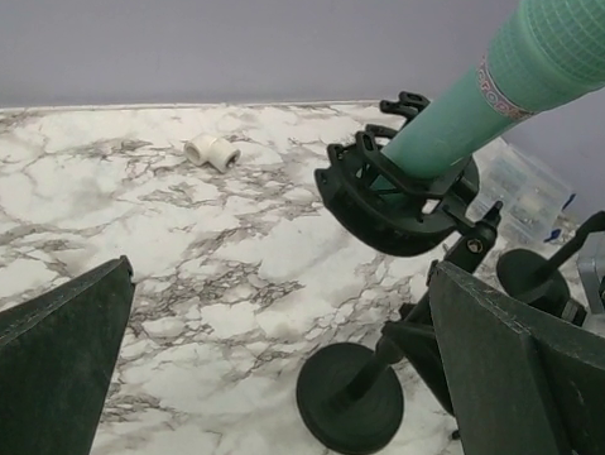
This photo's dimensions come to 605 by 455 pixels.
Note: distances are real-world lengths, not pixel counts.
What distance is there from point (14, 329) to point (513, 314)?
0.321ft

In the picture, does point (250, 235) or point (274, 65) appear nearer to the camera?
point (250, 235)

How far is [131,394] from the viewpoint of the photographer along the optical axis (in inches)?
17.36

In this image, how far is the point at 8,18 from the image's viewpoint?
1.756ft

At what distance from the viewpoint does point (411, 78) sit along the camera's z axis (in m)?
0.915

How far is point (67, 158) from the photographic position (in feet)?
1.934

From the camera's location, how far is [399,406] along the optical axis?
19.89 inches

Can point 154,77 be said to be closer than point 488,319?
No

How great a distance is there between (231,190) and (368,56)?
360mm

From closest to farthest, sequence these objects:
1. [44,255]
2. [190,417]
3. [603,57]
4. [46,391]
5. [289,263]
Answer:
1. [46,391]
2. [603,57]
3. [190,417]
4. [44,255]
5. [289,263]

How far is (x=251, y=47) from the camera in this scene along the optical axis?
70.7 centimetres

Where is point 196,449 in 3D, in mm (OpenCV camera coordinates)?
(-91, 190, 429)

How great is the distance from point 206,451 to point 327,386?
0.130m

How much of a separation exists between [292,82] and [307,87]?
0.108ft

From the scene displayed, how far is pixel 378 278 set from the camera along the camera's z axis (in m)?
0.621

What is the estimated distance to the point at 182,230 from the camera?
0.575 metres

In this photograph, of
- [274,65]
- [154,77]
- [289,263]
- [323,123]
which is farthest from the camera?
[323,123]

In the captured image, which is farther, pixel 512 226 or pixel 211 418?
pixel 512 226

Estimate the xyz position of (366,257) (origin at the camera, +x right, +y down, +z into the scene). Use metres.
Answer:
(0.083, 0.038, 0.640)

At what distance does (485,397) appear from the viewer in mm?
107

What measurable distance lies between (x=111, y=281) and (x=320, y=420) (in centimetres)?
38.2

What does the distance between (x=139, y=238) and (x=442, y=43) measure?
64.2cm

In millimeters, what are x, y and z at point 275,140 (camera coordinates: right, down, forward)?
(-40, -129, 735)
